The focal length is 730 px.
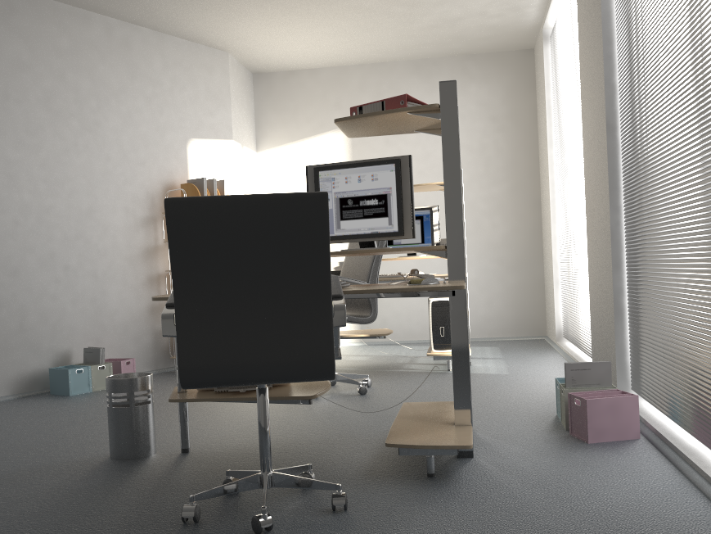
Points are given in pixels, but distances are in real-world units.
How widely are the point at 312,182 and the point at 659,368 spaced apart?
182 centimetres

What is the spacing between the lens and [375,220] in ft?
10.9

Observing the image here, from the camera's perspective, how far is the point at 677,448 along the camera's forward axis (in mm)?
2798

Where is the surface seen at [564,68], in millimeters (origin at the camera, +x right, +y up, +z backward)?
(1676, 1592, -5849)

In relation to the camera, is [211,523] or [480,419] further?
[480,419]

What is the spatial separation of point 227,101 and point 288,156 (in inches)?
40.3

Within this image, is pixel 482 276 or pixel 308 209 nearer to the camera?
pixel 308 209

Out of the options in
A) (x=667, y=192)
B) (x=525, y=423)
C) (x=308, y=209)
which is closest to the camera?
(x=308, y=209)

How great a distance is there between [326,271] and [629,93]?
223 centimetres

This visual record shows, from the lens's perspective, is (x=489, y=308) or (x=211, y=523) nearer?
(x=211, y=523)

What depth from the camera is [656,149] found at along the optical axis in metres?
3.24

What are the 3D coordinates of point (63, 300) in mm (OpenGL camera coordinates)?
(-2246, -262, -5604)

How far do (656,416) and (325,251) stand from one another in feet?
6.63

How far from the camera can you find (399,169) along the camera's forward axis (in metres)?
3.27

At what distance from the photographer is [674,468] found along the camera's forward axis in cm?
269

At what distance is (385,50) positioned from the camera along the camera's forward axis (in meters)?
7.33

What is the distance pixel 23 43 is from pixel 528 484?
191 inches

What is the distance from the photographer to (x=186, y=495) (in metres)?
2.67

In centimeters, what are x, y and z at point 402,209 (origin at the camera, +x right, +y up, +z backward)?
(21, 26, -328)

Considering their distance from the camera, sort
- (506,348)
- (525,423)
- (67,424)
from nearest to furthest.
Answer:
(525,423)
(67,424)
(506,348)

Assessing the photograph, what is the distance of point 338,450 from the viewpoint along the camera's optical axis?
325 centimetres

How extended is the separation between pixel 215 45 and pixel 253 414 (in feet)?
13.4

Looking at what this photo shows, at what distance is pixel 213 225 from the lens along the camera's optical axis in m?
2.18
